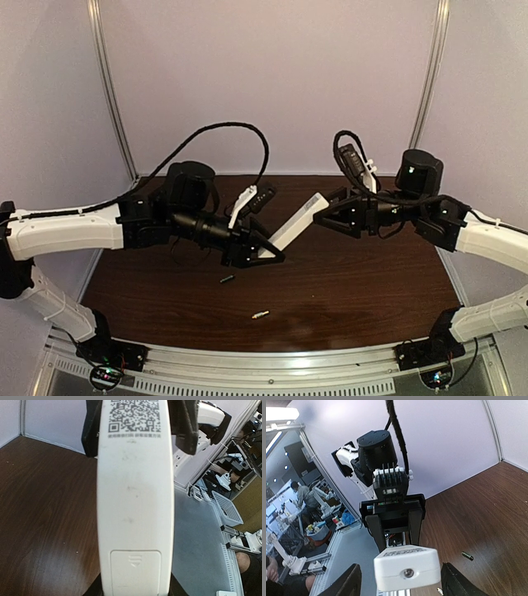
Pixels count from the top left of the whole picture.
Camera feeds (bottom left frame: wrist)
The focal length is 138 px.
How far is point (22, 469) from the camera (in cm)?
39.4
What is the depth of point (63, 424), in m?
0.539
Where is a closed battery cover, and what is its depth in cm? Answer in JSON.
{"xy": [135, 564], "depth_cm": 5.8}
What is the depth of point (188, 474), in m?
0.699
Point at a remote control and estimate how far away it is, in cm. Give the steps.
Position in the image: (133, 502)
Endpoints: (97, 498), (173, 498)
Size in the image = 173 - 97 = 76 px
True size ~ 3.3 cm
Depth = focal length * true size / size in the image = 138 * 3.3 / 76 = 6.0 cm
